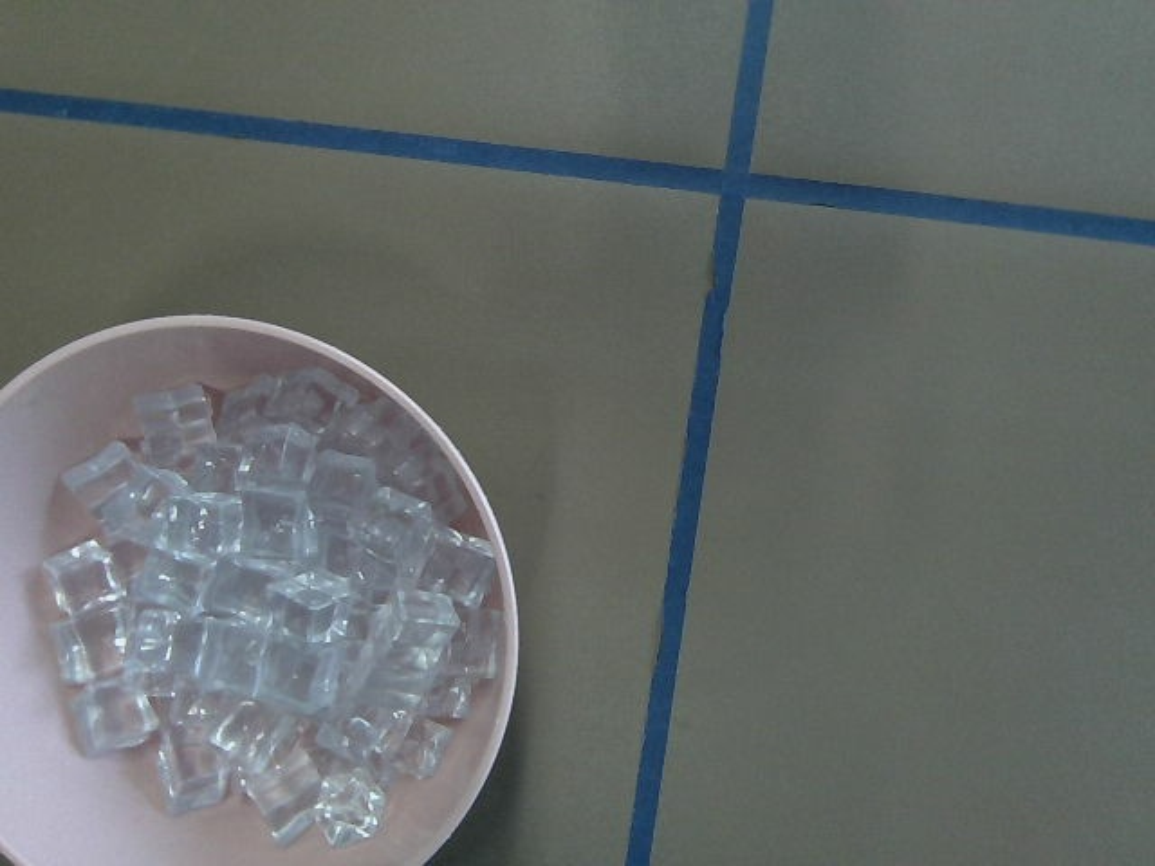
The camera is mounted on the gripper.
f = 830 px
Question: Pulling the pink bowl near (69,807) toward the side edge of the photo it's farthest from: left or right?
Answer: right

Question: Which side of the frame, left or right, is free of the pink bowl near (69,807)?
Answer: right

